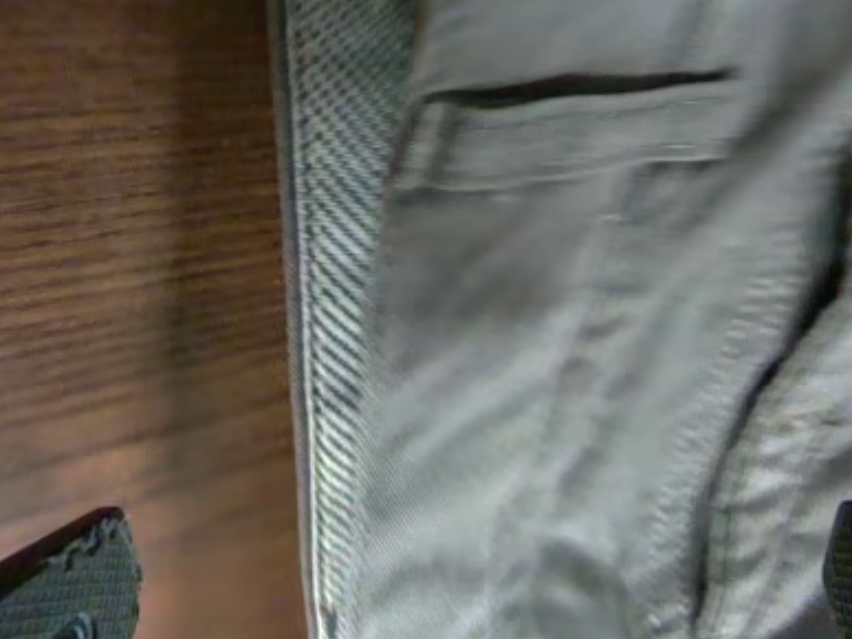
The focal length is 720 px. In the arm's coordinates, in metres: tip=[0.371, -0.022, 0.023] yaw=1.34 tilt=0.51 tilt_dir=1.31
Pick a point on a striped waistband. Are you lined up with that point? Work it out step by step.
Striped waistband: at (340, 223)
Going straight down, the gripper lands at: (377, 397)
Offset right in the picture ≈ -0.004 m
Offset up in the picture ≈ 0.032 m
Picture right, in the arm's axes = (cos(yaw), sin(yaw)) = (cos(1.34), sin(1.34)) = (0.229, 0.973)
Picture up, in the arm's axes = (-sin(yaw), cos(yaw)) = (-0.973, 0.229)
Move = offset right × picture right + offset up × picture up = -0.004 × (0.229, 0.973) + 0.032 × (-0.973, 0.229) = (-0.032, 0.003) m
Target = tip + move = (0.371, -0.022) + (-0.032, 0.003) = (0.339, -0.019) m
Distance to move = √((-0.032)² + 0.003²) = 0.032 m
Lined up (within 0.02 m)? 0.032 ≥ 0.02, so no
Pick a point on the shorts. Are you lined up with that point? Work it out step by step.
Shorts: at (705, 289)
Going straight down, the gripper lands at: (377, 397)
Offset right in the picture ≈ 0.078 m
Offset up in the picture ≈ 0.001 m
Picture right, in the arm's axes = (cos(yaw), sin(yaw)) = (cos(1.34), sin(1.34)) = (0.229, 0.973)
Picture up, in the arm's axes = (-sin(yaw), cos(yaw)) = (-0.973, 0.229)
Move = offset right × picture right + offset up × picture up = 0.078 × (0.229, 0.973) + 0.001 × (-0.973, 0.229) = (0.017, 0.076) m
Target = tip + move = (0.371, -0.022) + (0.017, 0.076) = (0.388, 0.054) m
Distance to move = √(0.017² + 0.076²) = 0.078 m
Lined up (within 0.02 m)? 0.078 ≥ 0.02, so no
